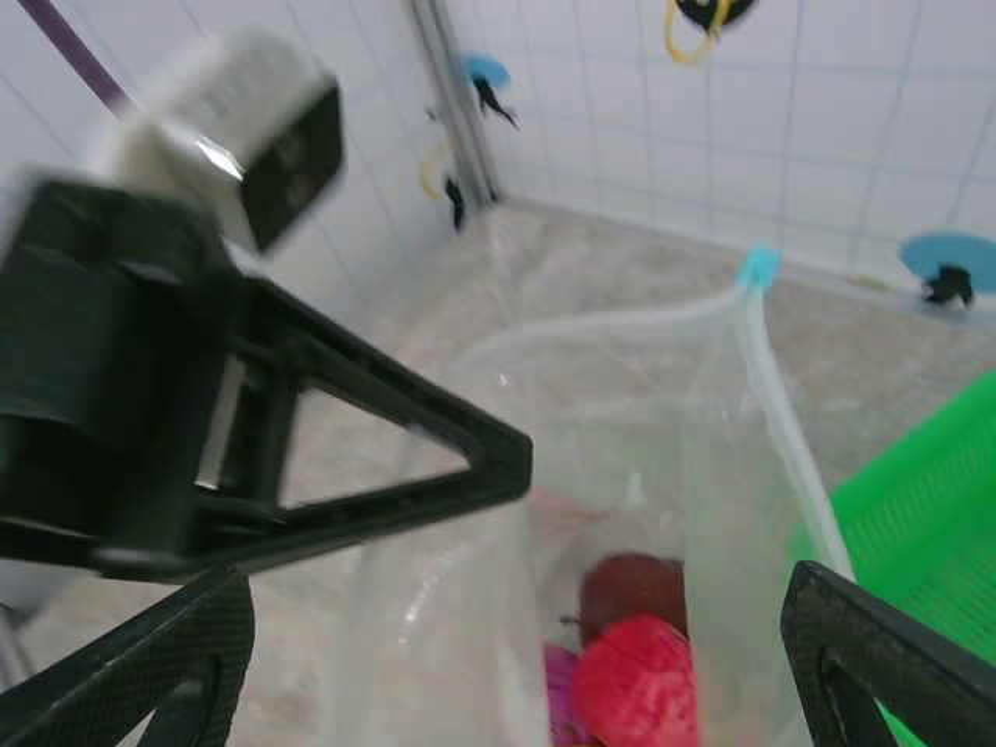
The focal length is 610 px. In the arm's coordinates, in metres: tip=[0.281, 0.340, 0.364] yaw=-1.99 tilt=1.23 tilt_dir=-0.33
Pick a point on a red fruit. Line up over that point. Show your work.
Red fruit: pixel (634, 677)
Going straight down, the gripper lands: below the picture
Error right in the picture ~ -0.003 m
Error up in the picture ~ 0.058 m
Picture right, in the arm's axes = (cos(yaw), sin(yaw)) = (cos(-1.99), sin(-1.99)) = (-0.407, -0.913)
Picture up, in the arm's axes = (-sin(yaw), cos(yaw)) = (0.913, -0.407)
Move = error right * picture right + error up * picture up = -0.003 * (-0.407, -0.913) + 0.058 * (0.913, -0.407) = (0.054, -0.021) m
Goal = tip + move = (0.281, 0.340) + (0.054, -0.021) = (0.335, 0.319) m
Distance to move = sqrt(0.054**2 + (-0.021)**2) = 0.058 m
Already lined up (within 0.02 m)? 0.058 >= 0.02, so no
